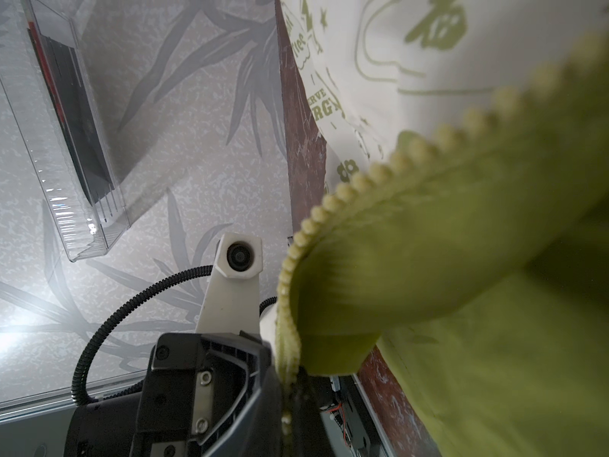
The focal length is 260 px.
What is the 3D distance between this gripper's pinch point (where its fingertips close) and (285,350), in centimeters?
2.1

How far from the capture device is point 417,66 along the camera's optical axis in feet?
0.249

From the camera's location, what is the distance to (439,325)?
0.467 ft

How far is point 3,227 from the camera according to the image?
451 millimetres

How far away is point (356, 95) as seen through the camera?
120mm

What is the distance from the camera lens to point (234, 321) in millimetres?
178

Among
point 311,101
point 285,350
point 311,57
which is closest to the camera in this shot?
point 285,350

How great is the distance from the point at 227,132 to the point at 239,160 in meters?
0.057

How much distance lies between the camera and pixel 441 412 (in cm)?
14.9

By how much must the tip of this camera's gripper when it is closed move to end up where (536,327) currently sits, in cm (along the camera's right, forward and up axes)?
(8.8, 0.1, 2.0)

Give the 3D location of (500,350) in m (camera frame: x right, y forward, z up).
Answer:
(0.078, 0.110, -0.046)

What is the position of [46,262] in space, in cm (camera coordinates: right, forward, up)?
(-54.1, 49.2, -6.6)

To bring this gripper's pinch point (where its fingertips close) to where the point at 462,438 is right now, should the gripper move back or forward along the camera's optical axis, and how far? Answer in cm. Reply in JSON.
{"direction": "forward", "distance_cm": 4.2}

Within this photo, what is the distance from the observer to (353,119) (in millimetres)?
151

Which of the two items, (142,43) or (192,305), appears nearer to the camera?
(142,43)

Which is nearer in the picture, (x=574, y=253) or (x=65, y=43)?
(x=574, y=253)

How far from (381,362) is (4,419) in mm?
893

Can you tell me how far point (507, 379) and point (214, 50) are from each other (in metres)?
0.556

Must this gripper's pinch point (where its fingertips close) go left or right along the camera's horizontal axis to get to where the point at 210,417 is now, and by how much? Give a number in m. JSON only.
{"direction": "left", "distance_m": 0.041}

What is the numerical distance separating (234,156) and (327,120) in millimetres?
378

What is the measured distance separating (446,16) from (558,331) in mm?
93

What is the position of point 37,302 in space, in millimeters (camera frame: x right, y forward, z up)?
(-585, 512, -152)

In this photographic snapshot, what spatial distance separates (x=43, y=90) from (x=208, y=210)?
0.303 meters

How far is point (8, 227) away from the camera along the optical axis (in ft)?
1.486

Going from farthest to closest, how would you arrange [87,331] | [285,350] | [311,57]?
[87,331], [311,57], [285,350]

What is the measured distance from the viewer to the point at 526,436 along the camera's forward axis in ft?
0.339

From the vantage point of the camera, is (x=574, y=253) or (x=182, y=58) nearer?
(x=574, y=253)
